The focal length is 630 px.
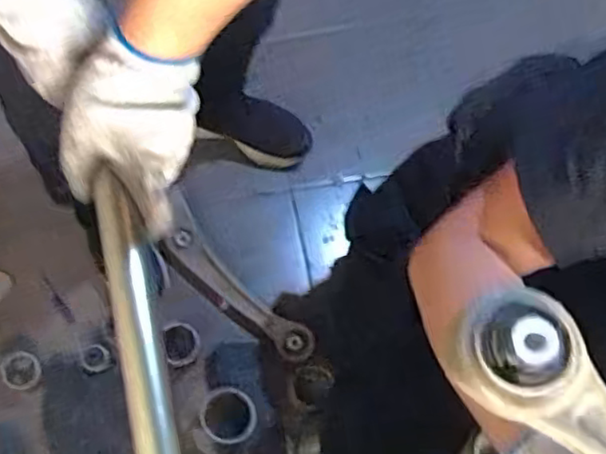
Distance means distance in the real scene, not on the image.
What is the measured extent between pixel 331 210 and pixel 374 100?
8.97 inches

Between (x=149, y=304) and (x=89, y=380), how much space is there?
0.67 m

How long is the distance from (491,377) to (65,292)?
890mm

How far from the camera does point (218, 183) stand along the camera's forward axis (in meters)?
1.14

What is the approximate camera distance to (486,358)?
0.34 meters

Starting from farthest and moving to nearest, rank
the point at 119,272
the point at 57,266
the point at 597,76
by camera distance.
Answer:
1. the point at 57,266
2. the point at 597,76
3. the point at 119,272

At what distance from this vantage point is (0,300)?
0.99m

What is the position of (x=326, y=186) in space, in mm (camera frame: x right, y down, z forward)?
(37, -70, 1190)

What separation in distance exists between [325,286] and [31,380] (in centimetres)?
52.9

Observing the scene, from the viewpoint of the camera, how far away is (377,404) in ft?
2.61

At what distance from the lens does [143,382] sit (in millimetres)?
407

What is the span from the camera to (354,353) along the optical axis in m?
0.83

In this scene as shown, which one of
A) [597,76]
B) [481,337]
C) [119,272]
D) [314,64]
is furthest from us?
[314,64]

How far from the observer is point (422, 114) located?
1279 millimetres

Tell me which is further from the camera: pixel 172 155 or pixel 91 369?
pixel 91 369

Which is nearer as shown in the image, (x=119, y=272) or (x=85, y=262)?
(x=119, y=272)

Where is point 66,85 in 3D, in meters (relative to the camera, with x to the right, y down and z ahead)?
(-0.175, -0.104, 0.463)

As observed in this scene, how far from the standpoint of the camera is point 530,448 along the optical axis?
16.54 inches

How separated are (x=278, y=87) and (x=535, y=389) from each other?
941 millimetres

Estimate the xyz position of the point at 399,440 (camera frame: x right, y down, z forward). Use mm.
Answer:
(116, 259, 763)

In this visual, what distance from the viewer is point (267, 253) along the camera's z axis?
1130 mm

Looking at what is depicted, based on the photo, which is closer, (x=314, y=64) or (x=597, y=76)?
(x=597, y=76)

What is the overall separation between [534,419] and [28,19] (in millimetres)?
410
